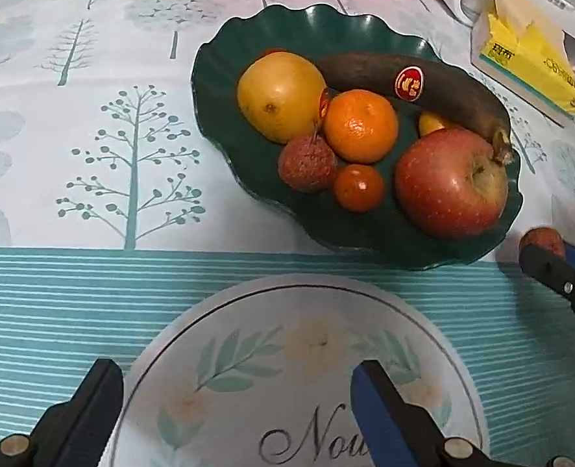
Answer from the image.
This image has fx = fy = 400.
I want to know how far the point at (x=305, y=47) is from the camera. In cm, please. Tell me briefly.

Roughly 29.7cm.

Estimate how far from the lens the point at (x=413, y=364) is. In cm, please. Tell me briefly.

19.8cm, roughly.

How far is the point at (x=92, y=195) from where the picture was taken? In cm, please. Tell me briefly.

Approximately 20.2cm.

Which of the point at (x=267, y=171) and the point at (x=553, y=125) is at the greater distance from the camera? Tell me briefly.

Farther: the point at (x=553, y=125)

The point at (x=228, y=368) is how far from the camera? In cm, please. Tell me briefly.

About 17.6cm.

Compute the depth of the point at (x=571, y=271) in camera coordinates. In cm, please. Tell me briefly.

It's roughly 17.5cm from the lens.

